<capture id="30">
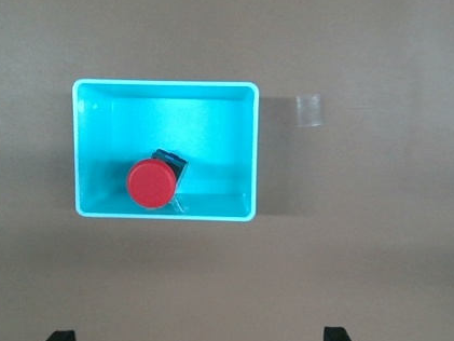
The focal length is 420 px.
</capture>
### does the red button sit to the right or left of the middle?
left

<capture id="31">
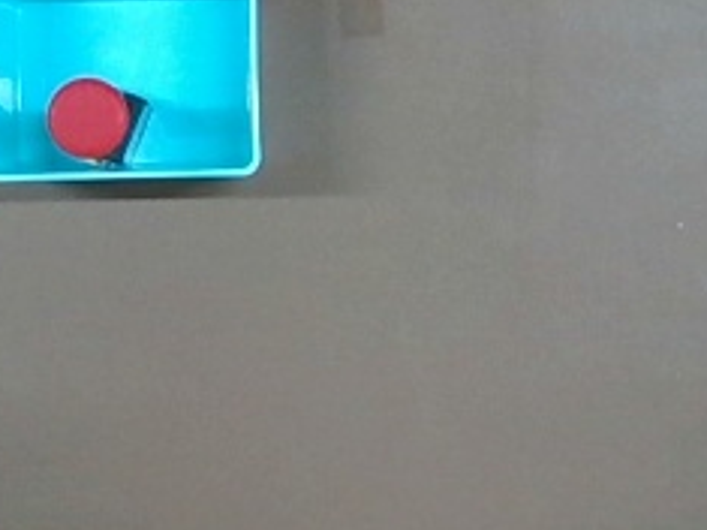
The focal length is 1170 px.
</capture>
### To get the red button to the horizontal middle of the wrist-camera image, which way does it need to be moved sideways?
right

